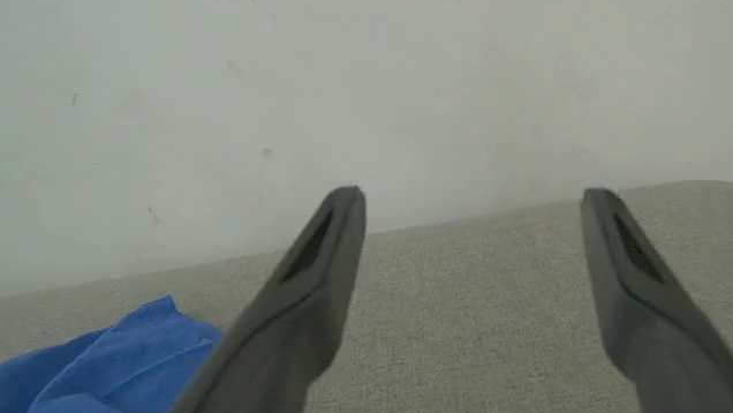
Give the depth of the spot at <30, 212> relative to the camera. In camera coordinates, the spot at <30, 212> has a depth of 61.9cm.
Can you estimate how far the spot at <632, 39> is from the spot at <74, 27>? The spot at <74, 27> and the spot at <632, 39> sit about 50.2cm from each other.
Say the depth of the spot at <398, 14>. The camera is separated from the spot at <398, 14> by 49.7cm.
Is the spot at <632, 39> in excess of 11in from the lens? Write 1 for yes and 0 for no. 1
